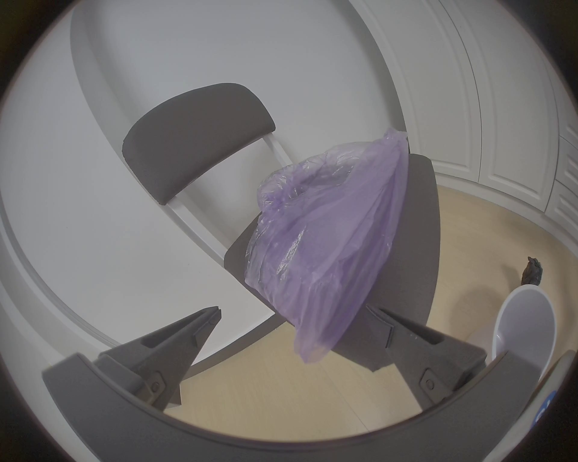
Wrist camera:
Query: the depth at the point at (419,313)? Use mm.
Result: 102 millimeters
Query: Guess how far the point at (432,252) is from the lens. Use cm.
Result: 13.0 centimeters
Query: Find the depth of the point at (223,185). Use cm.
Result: 58.2 centimeters
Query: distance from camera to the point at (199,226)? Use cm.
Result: 32.8 centimeters
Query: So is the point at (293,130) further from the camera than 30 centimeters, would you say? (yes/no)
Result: yes
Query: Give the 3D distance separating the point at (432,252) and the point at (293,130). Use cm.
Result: 68.3 centimeters
